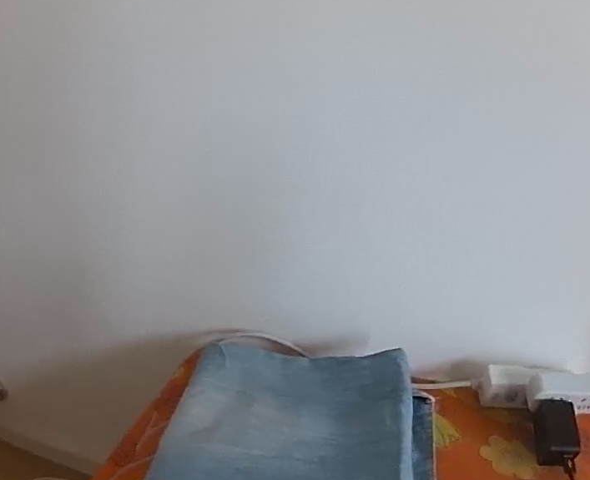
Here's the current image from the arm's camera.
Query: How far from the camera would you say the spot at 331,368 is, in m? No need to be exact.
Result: Estimated at 0.53 m.
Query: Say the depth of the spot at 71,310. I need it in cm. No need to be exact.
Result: 70 cm, roughly.
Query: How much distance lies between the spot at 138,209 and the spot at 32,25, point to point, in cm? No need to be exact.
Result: Close to 31 cm.
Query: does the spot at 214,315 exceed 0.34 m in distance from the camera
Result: yes
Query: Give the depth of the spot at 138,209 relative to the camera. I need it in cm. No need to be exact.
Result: The camera is 62 cm from the spot at 138,209.
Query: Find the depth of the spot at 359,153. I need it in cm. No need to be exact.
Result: Maybe 53 cm.
